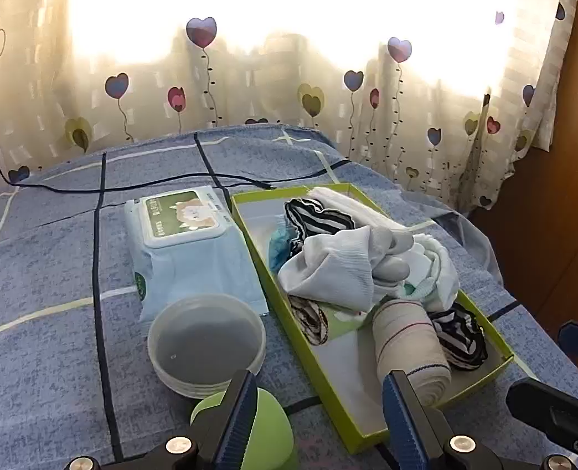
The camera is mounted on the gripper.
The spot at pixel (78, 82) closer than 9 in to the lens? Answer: no
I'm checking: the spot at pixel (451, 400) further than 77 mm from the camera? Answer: yes
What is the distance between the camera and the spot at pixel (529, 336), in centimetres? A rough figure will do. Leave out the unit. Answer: 27
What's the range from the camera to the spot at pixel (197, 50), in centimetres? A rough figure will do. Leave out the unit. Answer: 57
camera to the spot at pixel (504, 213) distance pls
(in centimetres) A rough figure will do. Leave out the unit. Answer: 92
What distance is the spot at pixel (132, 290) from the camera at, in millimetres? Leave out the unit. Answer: 284
